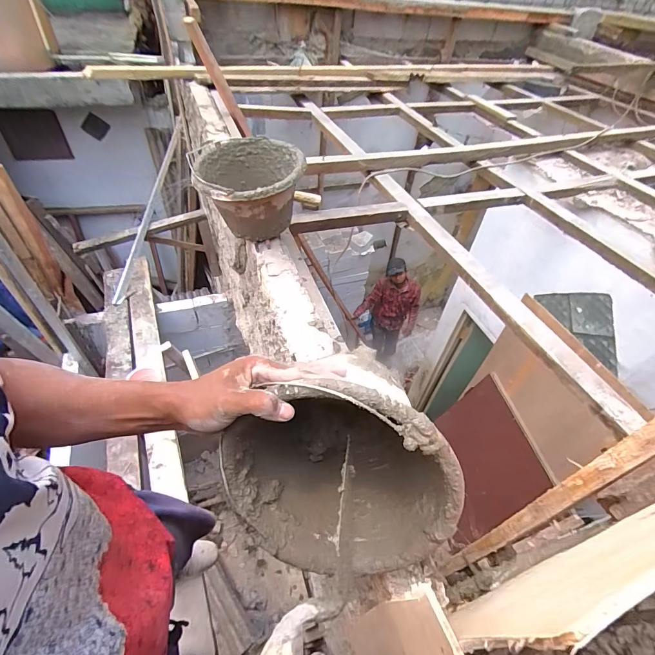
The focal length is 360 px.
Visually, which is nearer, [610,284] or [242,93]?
[610,284]

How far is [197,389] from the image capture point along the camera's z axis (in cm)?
34.2

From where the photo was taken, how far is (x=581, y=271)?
158.2 centimetres

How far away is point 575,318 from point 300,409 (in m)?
1.625

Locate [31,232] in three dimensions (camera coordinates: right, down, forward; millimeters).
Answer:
(-1326, -426, 1611)

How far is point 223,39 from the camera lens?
2.138m

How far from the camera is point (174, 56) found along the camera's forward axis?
1984 mm

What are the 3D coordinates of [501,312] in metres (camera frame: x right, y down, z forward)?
(0.456, -0.038, 0.942)

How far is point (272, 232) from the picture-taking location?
0.903 m

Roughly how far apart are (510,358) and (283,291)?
5.806ft

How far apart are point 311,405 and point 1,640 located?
404 millimetres

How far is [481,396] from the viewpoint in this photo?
2.202 metres

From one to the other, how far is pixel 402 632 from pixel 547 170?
201.5 cm

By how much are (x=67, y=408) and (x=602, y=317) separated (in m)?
1.877

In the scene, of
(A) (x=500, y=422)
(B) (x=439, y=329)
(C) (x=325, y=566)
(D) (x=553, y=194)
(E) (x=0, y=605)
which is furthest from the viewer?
(B) (x=439, y=329)

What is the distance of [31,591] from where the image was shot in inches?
8.80

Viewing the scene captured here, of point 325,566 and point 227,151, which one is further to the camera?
point 227,151

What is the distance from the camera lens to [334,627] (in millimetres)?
863

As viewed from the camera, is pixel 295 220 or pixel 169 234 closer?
pixel 295 220

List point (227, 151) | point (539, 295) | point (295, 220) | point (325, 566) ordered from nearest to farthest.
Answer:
point (325, 566) → point (227, 151) → point (295, 220) → point (539, 295)

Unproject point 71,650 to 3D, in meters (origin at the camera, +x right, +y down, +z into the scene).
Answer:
(-0.181, 0.228, 0.254)

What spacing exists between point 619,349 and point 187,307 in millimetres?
2165

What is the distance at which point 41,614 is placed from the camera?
9.10 inches
